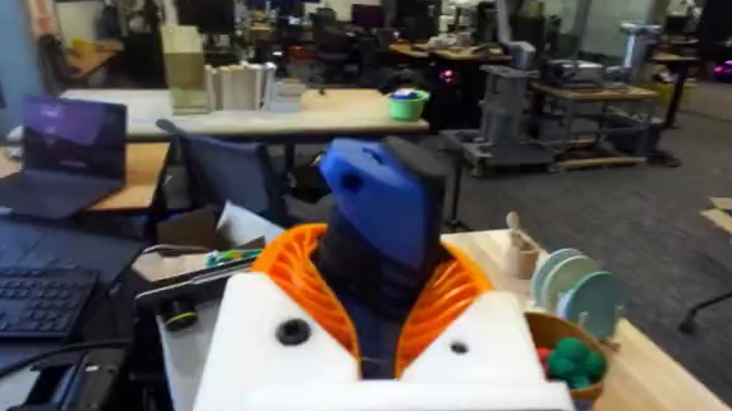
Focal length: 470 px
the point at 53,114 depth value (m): 1.4
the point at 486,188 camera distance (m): 3.7
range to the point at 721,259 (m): 2.8
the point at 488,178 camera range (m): 3.9
